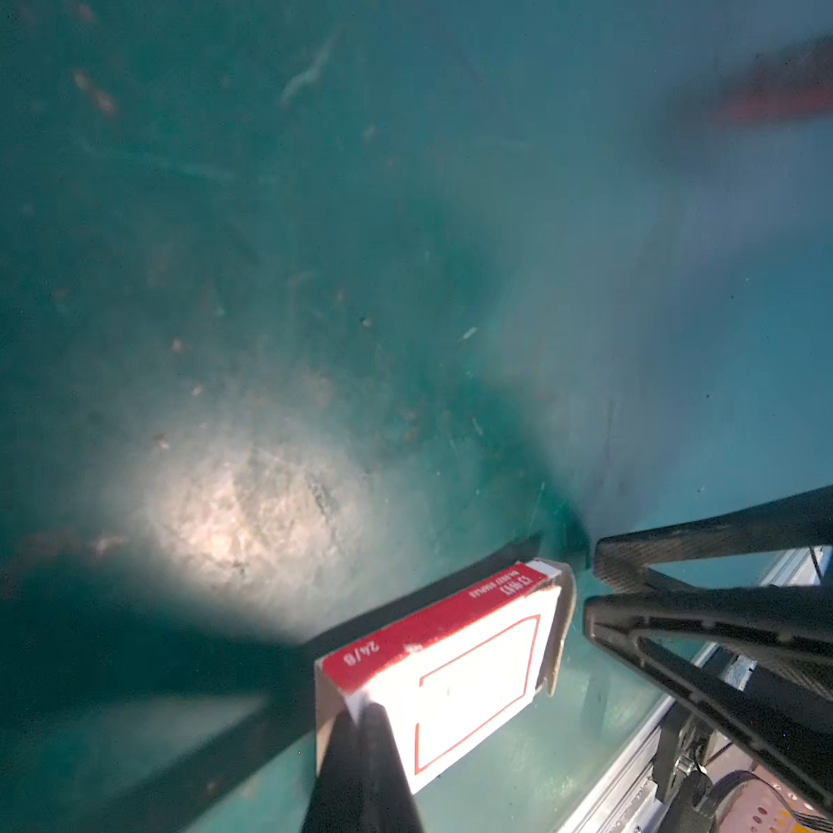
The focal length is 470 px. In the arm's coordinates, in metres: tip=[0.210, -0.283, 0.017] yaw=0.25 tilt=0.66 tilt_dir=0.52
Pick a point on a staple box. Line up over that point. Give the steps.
Staple box: at (460, 678)
Where the gripper would land: (333, 681)
Offset right in the image ≈ 0.028 m
Offset up in the image ≈ -0.007 m
Image right, in the arm's axes = (cos(yaw), sin(yaw)) = (cos(0.25), sin(0.25)) = (0.969, 0.247)
Image up, in the arm's axes = (-sin(yaw), cos(yaw)) = (-0.247, 0.969)
Move = offset right × image right + offset up × image up = 0.028 × (0.969, 0.247) + (-0.007) × (-0.247, 0.969) = (0.029, 0.000) m
New position = tip + move = (0.210, -0.283) + (0.029, 0.000) = (0.239, -0.283) m
Distance to move = √(0.029² + 0.000²) = 0.029 m
Lined up before the move (within 0.02 m)? 0.029 ≥ 0.02, so no
